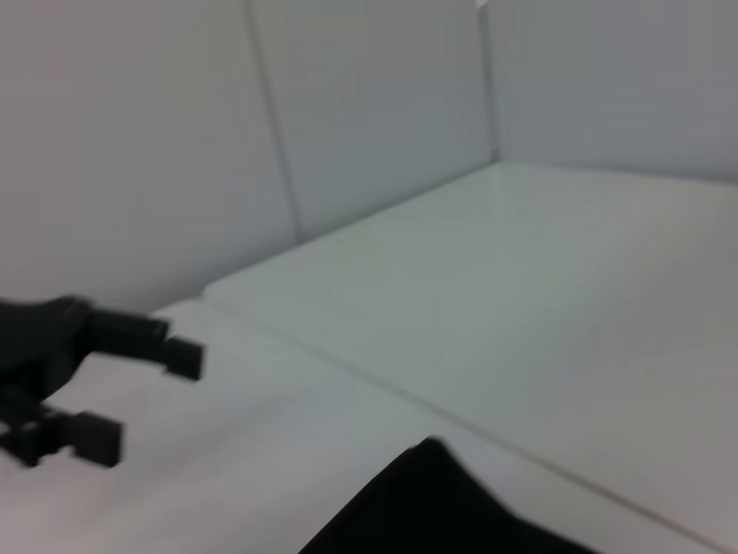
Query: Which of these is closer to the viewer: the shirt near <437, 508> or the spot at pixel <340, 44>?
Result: The shirt near <437, 508> is closer to the camera.
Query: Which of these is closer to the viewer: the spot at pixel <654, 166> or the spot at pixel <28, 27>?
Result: The spot at pixel <28, 27> is closer to the camera.
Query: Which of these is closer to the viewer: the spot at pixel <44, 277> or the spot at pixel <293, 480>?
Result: The spot at pixel <293, 480> is closer to the camera.
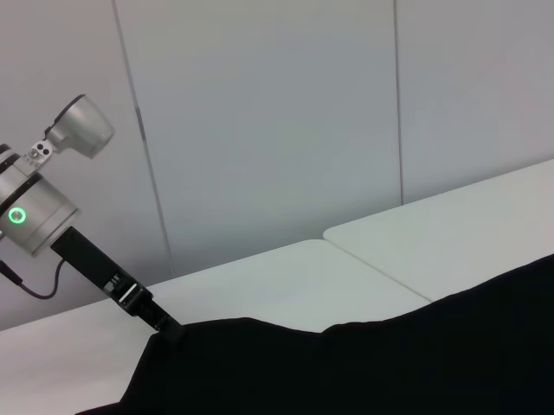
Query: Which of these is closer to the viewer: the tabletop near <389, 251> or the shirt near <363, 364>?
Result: The shirt is closer to the camera.
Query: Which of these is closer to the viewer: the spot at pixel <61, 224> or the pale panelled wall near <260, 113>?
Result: The spot at pixel <61, 224> is closer to the camera.
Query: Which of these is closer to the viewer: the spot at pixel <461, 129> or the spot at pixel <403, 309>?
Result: The spot at pixel <403, 309> is closer to the camera.
